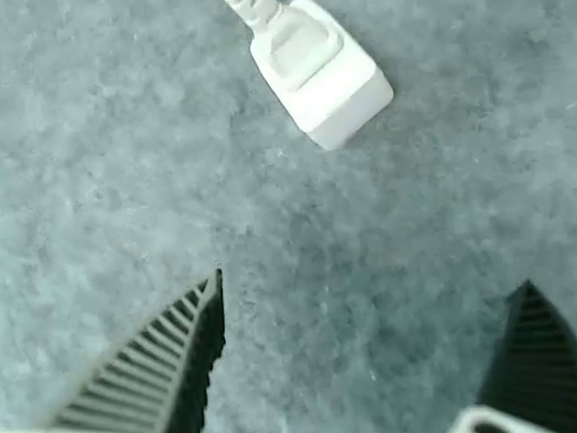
Estimate depth: pixel (31, 231). Measure in metres. No need to be exact.
Answer: 0.18 metres
Estimate, in the real 3D scene, the distance from pixel (252, 155) to pixel (31, 231). Measure in metres. No need to be exact.
Answer: 0.09 metres
Which is further into the scene, pixel (567, 235) or pixel (252, 155)?
Answer: pixel (252, 155)
